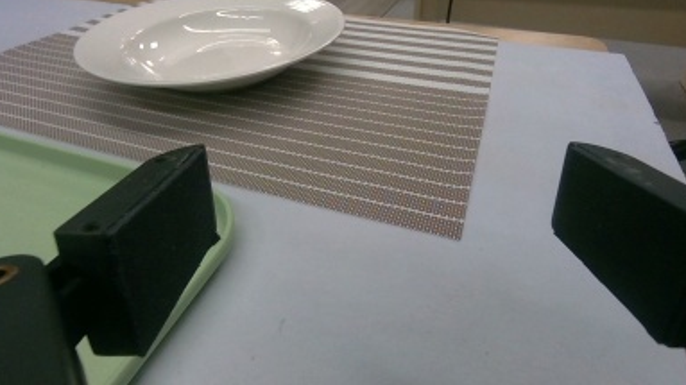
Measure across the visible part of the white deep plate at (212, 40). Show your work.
Real size ≈ 19.9 cm
Opposite edges: (77, 41), (330, 41)
Size in pixels = 330 - 77 = 253 px
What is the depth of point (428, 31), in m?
0.41
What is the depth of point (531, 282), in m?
0.17
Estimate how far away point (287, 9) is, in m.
0.38
